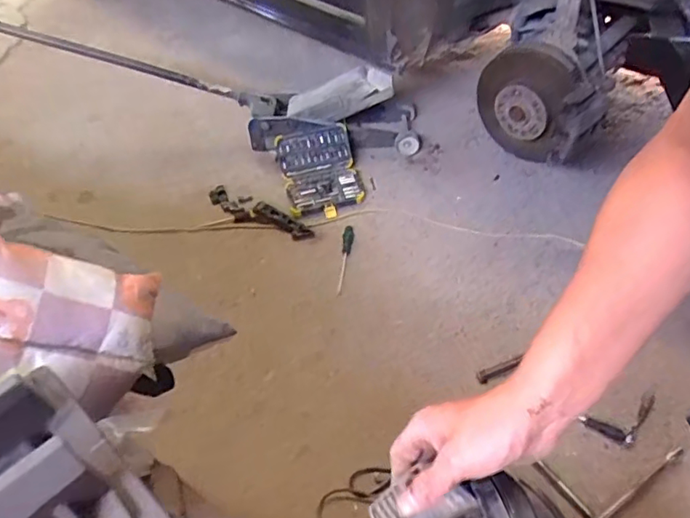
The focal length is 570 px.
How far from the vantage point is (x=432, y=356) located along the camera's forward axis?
1472 mm

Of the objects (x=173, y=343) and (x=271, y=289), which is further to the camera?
(x=271, y=289)

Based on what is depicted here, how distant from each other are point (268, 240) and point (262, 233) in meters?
0.04

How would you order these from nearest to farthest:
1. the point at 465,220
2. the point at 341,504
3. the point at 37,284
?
1. the point at 37,284
2. the point at 341,504
3. the point at 465,220

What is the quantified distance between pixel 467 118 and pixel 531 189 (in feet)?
1.34

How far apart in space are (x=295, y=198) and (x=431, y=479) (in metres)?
1.57

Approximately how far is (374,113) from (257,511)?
1389 mm

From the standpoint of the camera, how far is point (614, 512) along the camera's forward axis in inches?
45.70

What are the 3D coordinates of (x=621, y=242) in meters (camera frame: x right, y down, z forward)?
(0.197, -0.012, 0.408)

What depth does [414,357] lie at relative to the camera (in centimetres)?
148.1

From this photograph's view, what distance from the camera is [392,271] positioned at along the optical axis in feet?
5.50

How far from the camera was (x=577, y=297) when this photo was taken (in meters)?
0.41

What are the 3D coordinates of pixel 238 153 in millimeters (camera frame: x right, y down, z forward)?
(-377, -376, 2031)

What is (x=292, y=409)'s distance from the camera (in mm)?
1421

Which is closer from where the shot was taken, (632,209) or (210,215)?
(632,209)

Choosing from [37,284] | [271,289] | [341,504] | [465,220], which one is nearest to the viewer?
[37,284]

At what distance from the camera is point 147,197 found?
198.6cm

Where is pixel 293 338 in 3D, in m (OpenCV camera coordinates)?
(-0.140, 0.216, 1.555)

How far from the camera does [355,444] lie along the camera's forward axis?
1346 mm

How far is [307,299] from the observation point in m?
1.63

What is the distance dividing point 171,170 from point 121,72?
489mm

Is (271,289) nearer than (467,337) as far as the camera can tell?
No

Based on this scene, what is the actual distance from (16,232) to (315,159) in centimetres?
112.5
